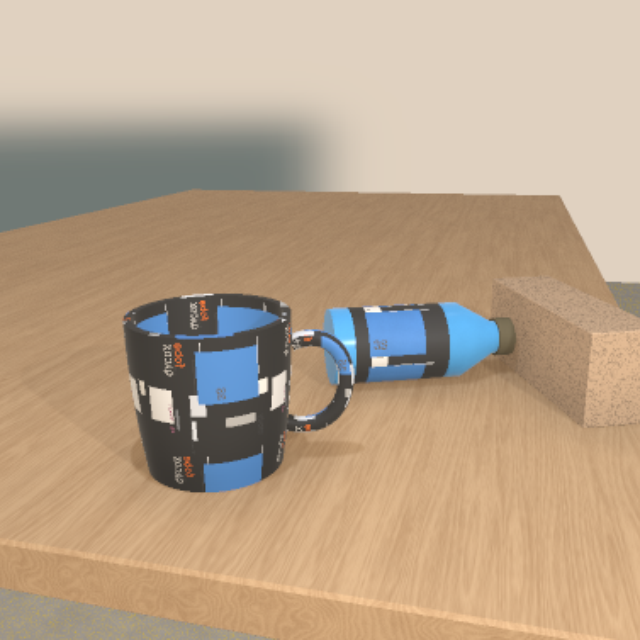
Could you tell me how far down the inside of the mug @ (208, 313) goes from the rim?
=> Approx. 9.0 cm.
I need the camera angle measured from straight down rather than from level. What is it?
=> Approx. 74°.
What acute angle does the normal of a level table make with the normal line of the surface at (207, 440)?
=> Approx. 84°.
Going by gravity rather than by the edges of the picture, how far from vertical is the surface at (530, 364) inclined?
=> Approx. 0°.
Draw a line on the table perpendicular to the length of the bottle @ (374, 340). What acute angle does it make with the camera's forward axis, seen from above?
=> Approx. 9°.
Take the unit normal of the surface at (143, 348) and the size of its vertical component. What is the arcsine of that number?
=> Approx. 1°.
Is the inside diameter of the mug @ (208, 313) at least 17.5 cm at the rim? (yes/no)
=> No.
